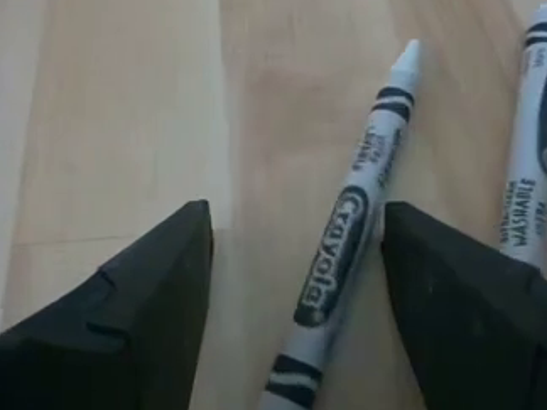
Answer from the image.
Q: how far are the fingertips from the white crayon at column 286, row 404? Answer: 32 mm
